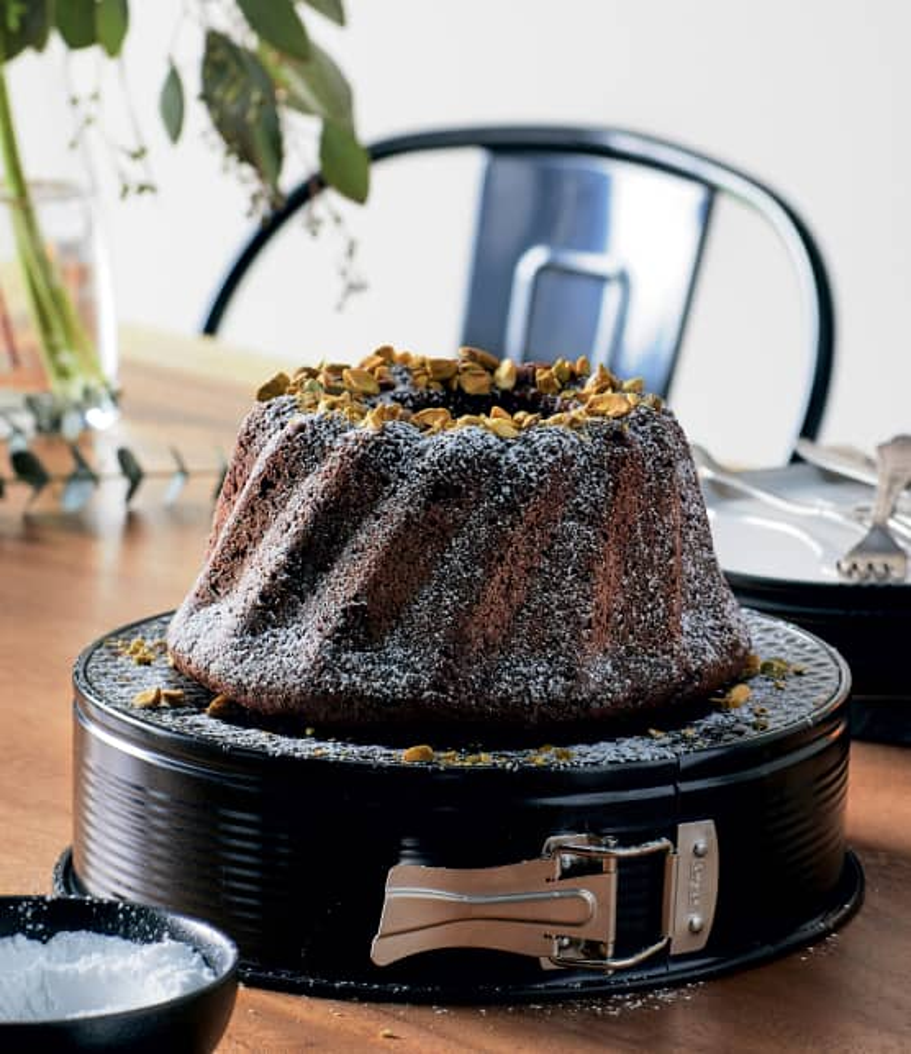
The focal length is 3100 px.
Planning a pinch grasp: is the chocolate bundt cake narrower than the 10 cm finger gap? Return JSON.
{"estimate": false}
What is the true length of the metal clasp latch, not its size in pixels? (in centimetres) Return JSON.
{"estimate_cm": 10.8}
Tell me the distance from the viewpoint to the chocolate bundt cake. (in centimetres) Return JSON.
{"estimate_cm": 103.4}
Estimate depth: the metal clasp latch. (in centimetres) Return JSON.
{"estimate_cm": 100.0}
